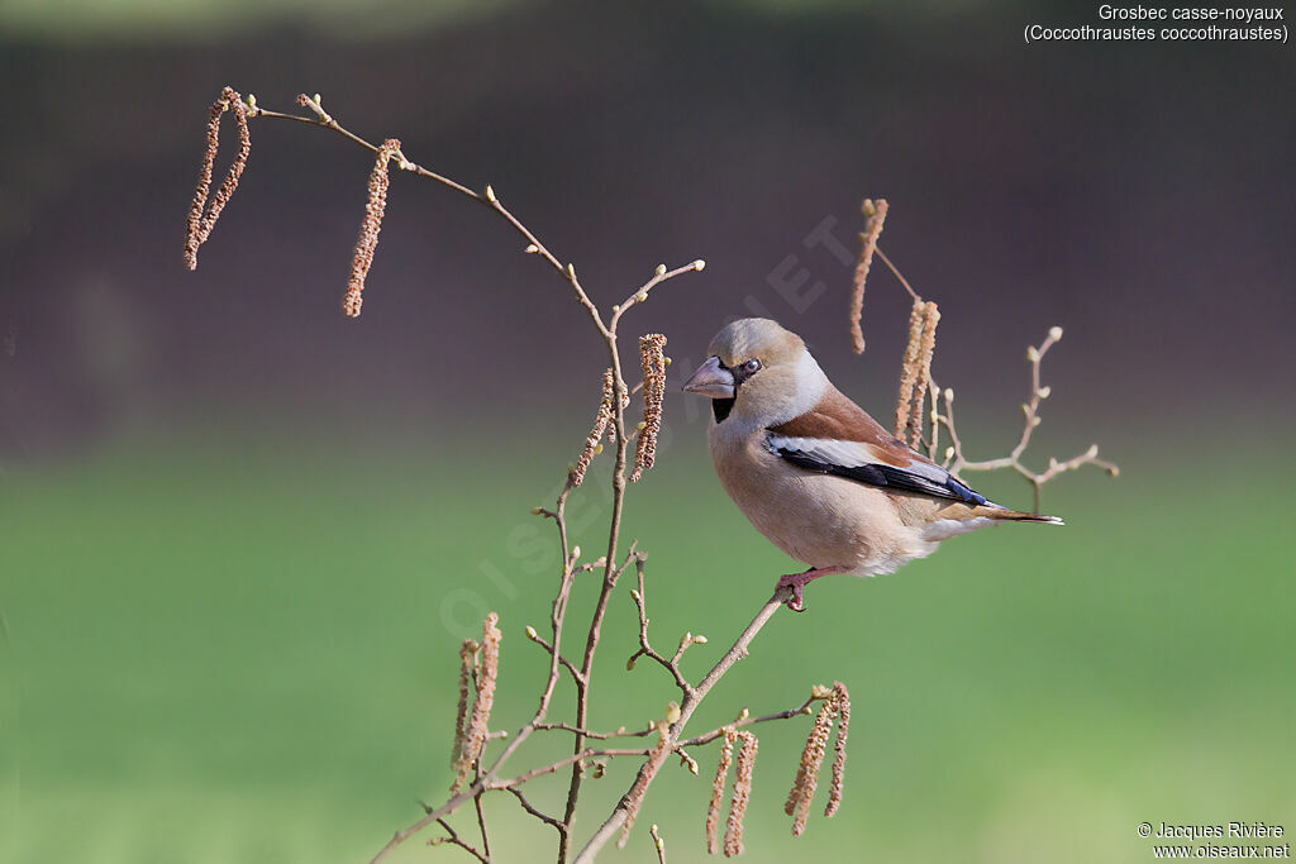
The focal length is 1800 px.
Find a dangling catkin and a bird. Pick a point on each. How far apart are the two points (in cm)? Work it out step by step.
Dangling catkin: pixel (209, 161), depth ≈ 65.1 cm
Bird: pixel (823, 463), depth ≈ 85.4 cm
Difference across the image ≈ 26.7 cm
Depth difference = 85.4 − 65.1 = 20.3 cm
Total distance = √(difference across the image² + depth difference²) = √(26.7² + 20.3²) = 33.5 cm
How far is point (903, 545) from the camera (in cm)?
88.1
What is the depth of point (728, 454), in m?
0.846
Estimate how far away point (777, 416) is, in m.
0.847
